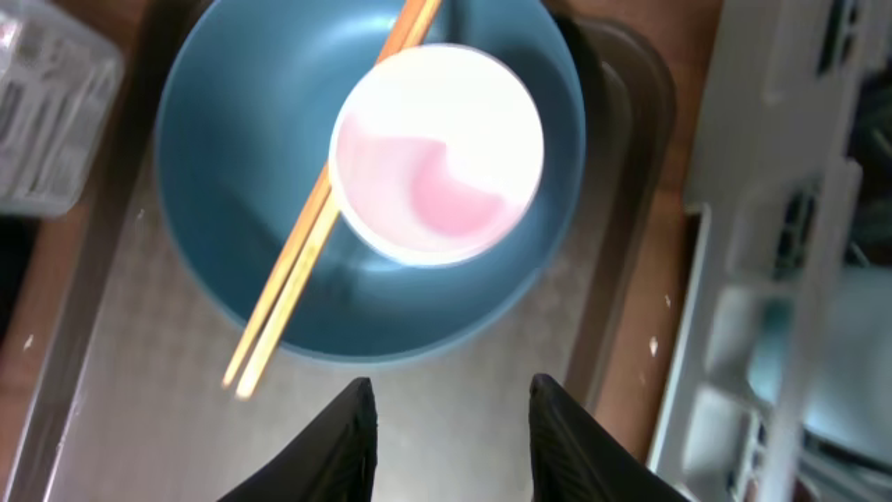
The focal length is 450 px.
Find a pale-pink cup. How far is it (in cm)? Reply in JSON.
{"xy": [438, 147], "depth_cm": 16.0}
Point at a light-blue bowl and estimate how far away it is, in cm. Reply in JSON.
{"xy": [276, 55], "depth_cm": 24.5}
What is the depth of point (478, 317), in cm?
19.4
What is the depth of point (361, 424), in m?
0.080
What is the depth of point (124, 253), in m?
0.269
